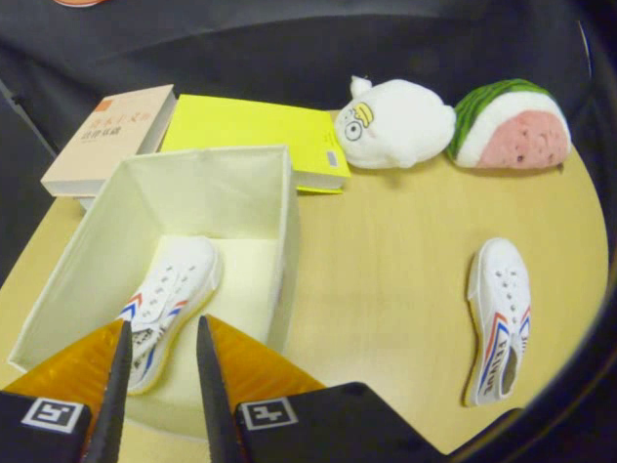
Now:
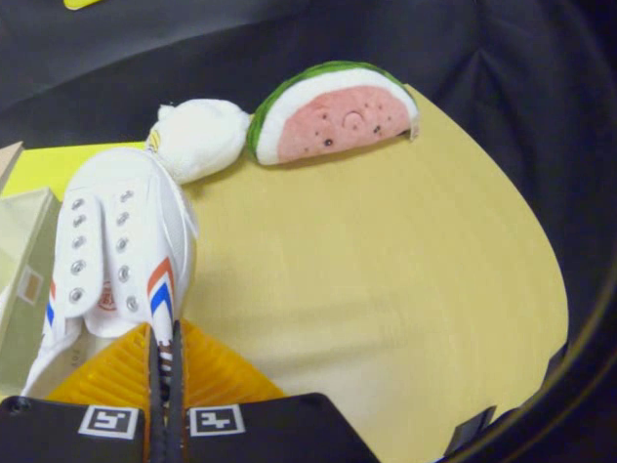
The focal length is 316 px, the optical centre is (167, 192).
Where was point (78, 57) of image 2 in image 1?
[253, 5]
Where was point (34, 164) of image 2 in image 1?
[197, 112]
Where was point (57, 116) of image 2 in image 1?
[212, 66]
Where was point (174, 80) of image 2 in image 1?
[350, 53]
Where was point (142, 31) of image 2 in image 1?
out of view
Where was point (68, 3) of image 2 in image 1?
out of view
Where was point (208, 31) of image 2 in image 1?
[391, 13]
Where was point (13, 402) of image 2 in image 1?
on the gripper
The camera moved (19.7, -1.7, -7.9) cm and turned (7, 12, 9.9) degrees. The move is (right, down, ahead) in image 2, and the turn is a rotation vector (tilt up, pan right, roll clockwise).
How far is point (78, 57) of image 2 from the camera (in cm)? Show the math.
Match in image 1: (253, 5)
Lens distortion: too large to triangulate
Estimated depth ≈ 65.2 cm
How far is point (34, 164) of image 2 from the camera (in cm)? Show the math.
Match in image 1: (197, 112)
Lens distortion: too large to triangulate
Estimated depth ≈ 57.5 cm
